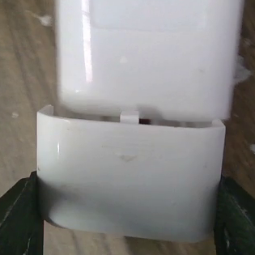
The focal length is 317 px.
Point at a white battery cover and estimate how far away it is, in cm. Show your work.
Location: (130, 176)
Endpoints: (37, 167), (218, 185)
Apparent span = √((218 - 37)² + (185 - 167)²) = 182 px
Actual span ≈ 5.2 cm
Depth = focal length × actual span / apparent span = 317 × 5.2 / 182 = 9.1 cm
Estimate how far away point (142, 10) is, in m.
0.08
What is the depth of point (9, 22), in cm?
13.9
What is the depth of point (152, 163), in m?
0.09
